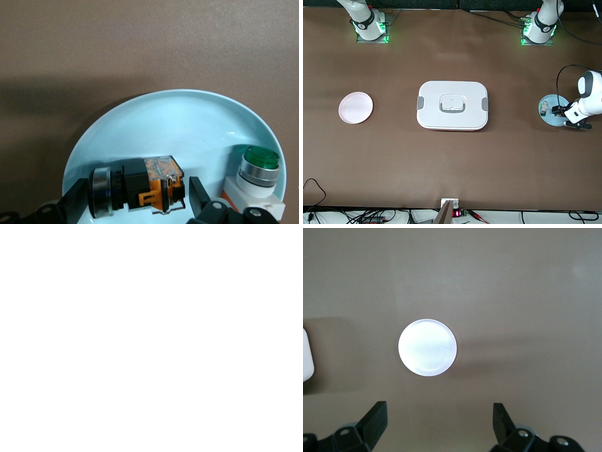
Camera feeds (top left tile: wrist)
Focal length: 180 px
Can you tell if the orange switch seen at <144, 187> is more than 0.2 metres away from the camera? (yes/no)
no
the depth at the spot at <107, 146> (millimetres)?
147 millimetres
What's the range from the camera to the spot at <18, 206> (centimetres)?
16.3 centimetres
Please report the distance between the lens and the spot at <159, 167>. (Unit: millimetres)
140 millimetres
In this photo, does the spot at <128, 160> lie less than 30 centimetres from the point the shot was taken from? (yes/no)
yes
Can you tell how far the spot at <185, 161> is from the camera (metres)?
0.157 metres
